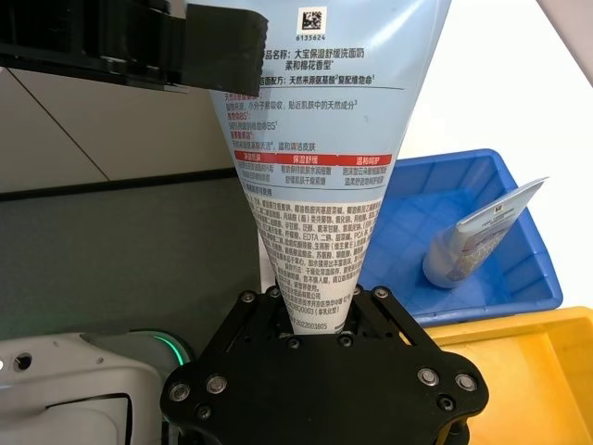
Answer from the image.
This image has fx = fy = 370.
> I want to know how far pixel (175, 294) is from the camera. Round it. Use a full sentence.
The photo places pixel (175, 294) at a depth of 1.21 m.
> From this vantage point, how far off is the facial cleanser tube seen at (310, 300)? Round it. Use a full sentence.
Relative to the camera, the facial cleanser tube seen at (310, 300) sits at a depth of 0.13 m.
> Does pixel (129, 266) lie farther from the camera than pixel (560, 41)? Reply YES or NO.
YES.
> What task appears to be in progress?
Picking up and sorting tubes.
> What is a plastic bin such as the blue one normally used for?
It is normally used for holding and organising items.
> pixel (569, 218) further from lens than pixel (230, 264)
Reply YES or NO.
NO.
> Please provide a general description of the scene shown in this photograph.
A black gripper is at the bottom of the view, with a light blue tube covered in printed Chinese text directly above it. To the right, a blue bin containing another tube stands beside a yellow bin on a white surface. A grey floor, light-coloured panels and part of a white device with a green light are visible on the left.
